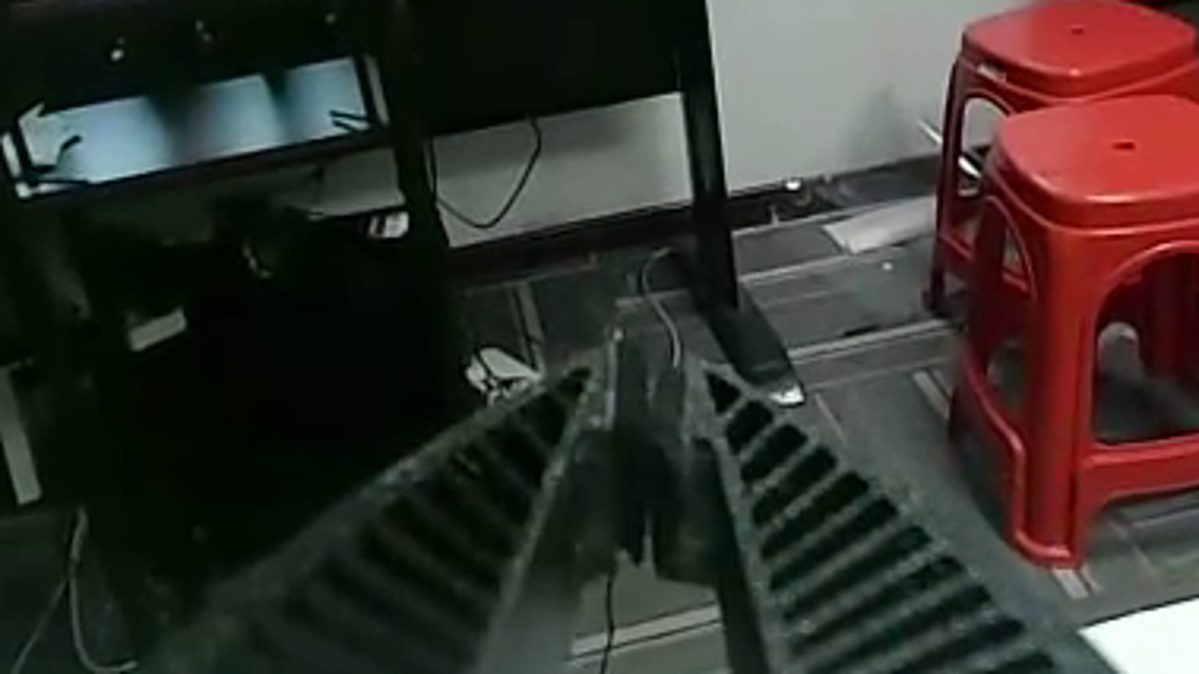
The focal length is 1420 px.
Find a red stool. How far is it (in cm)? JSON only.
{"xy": [1127, 197], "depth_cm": 152.8}
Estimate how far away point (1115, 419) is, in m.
1.843
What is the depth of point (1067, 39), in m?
1.934
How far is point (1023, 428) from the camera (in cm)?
163.8
